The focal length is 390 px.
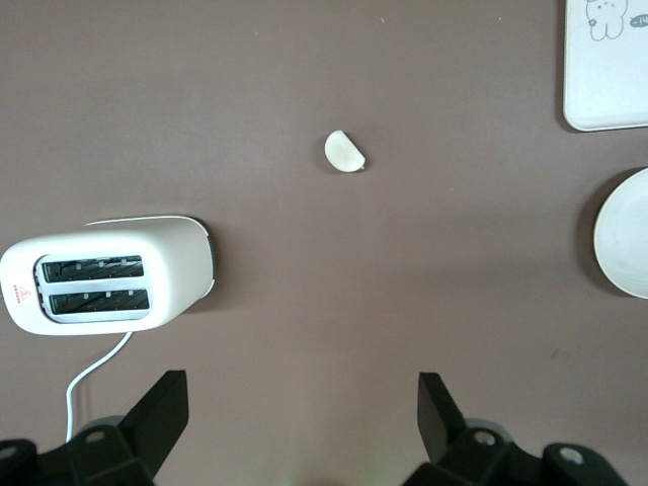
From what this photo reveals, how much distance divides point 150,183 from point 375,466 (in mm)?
602

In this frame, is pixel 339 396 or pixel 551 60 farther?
pixel 339 396

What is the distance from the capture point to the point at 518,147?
1.884 feet

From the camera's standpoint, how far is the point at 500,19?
546mm

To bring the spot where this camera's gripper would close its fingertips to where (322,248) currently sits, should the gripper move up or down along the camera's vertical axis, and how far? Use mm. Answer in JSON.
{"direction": "up", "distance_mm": 60}

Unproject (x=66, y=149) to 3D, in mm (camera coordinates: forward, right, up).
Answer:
(609, -409, 154)

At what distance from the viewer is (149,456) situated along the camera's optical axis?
0.399 ft

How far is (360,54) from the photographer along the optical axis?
56.4 cm

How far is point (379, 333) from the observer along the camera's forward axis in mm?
634

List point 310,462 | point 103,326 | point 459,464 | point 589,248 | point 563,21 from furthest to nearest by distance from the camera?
point 310,462, point 589,248, point 563,21, point 103,326, point 459,464

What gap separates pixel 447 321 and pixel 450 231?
5.70 inches

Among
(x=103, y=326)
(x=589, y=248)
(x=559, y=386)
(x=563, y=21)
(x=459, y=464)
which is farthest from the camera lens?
(x=559, y=386)

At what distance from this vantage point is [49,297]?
490mm

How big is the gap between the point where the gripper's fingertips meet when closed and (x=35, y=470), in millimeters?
91

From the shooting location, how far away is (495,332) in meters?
0.623

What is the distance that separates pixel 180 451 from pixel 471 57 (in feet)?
2.617

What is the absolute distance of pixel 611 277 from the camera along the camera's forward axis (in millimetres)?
572

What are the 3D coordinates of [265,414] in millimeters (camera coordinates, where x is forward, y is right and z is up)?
(669, -105, -286)

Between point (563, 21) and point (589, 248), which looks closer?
point (563, 21)

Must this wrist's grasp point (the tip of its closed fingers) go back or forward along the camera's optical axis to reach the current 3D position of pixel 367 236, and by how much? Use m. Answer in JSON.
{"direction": "forward", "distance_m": 0.444}

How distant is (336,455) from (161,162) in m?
0.566

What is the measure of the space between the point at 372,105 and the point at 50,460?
1.832 feet

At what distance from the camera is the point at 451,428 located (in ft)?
0.372

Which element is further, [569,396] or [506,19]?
[569,396]

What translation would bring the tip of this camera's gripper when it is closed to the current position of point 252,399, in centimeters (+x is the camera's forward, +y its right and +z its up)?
(50.1, -11.7, -19.7)

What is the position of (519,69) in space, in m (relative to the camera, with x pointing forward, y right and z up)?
(0.556, 0.275, 0.254)

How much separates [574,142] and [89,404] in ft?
2.948
